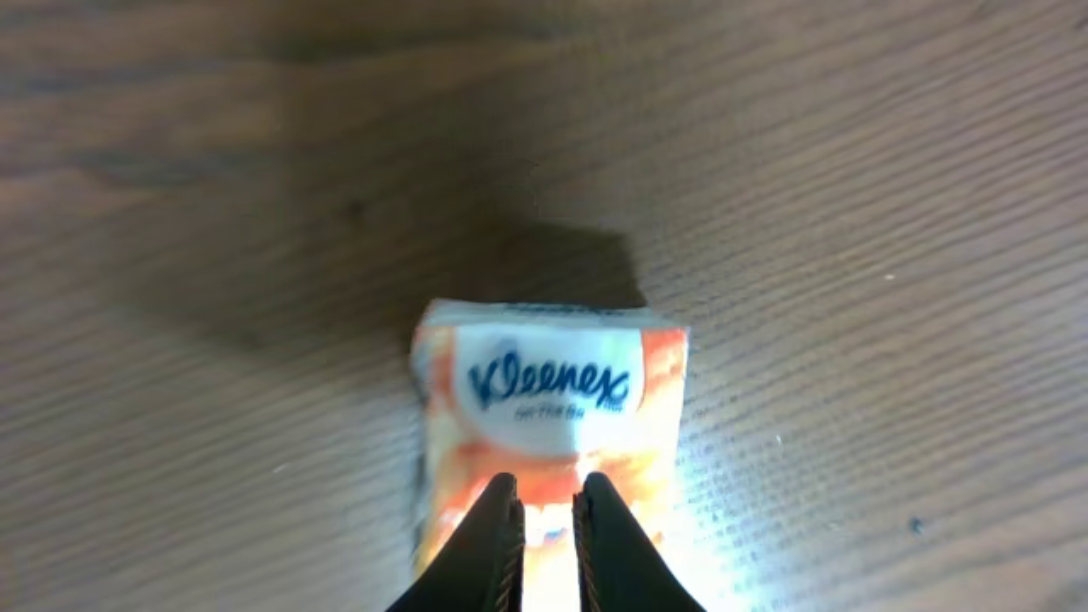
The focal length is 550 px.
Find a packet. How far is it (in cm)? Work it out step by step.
Location: (549, 376)
Edge pixels: (426, 453), (674, 463)
Apparent size = √((674 - 426)² + (463 - 453)²) = 248 px
Physical size ≈ 4.9 cm
Distance from the camera = focal length · physical size / apparent size = 550 · 4.9 / 248 = 10.9 cm
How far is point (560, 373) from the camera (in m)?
0.100
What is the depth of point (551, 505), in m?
0.103
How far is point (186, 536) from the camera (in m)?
0.131
